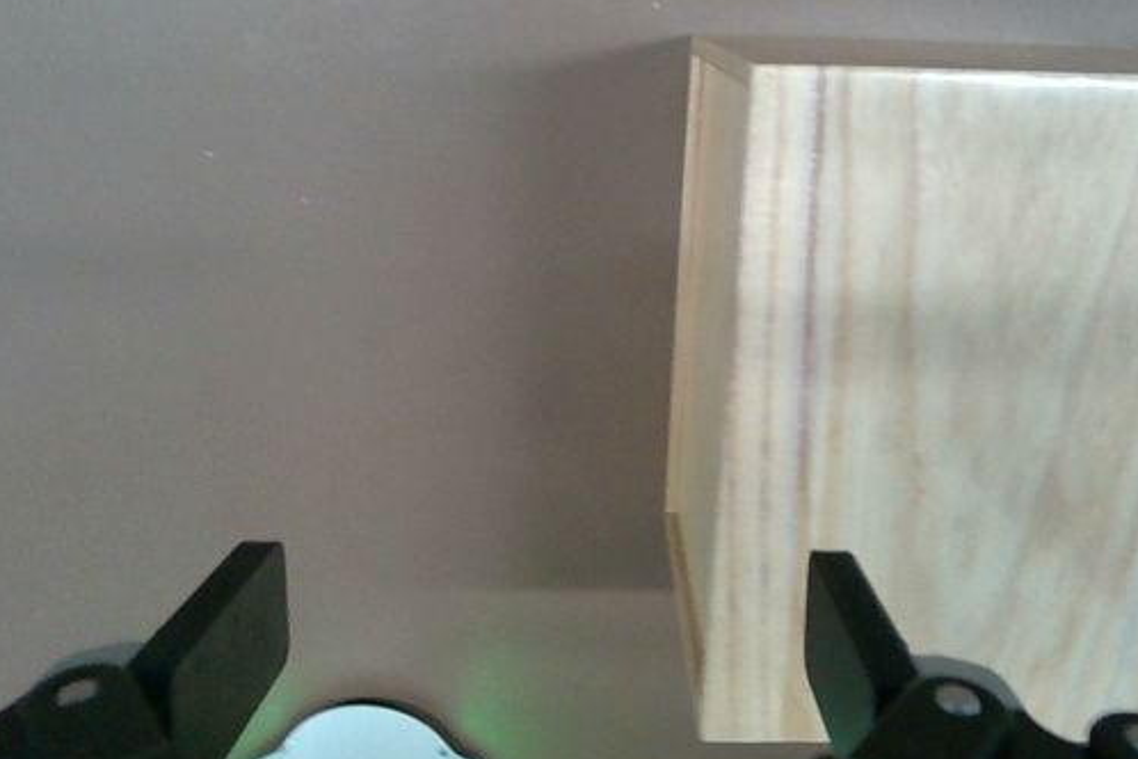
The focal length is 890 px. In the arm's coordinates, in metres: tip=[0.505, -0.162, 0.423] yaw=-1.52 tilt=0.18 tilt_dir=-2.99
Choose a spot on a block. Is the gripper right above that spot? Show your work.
Block: pixel (995, 289)
Where the gripper would land: (574, 188)
Offset right in the picture ≈ 0.185 m
Offset up in the picture ≈ -0.011 m
Picture right, in the arm's axes = (cos(yaw), sin(yaw)) = (cos(-1.52), sin(-1.52)) = (0.051, -0.999)
Picture up, in the arm's axes = (-sin(yaw), cos(yaw)) = (0.999, 0.051)
Move = offset right * picture right + offset up * picture up = 0.185 * (0.051, -0.999) + (-0.011) * (0.999, 0.051) = (-0.002, -0.185) m
Goal = tip + move = (0.505, -0.162) + (-0.002, -0.185) = (0.503, -0.347) m
Length of the move = sqrt((-0.002)^2 + (-0.185)^2) = 0.185 m
Lined up (within 0.02 m)? 0.185 >= 0.02, so no
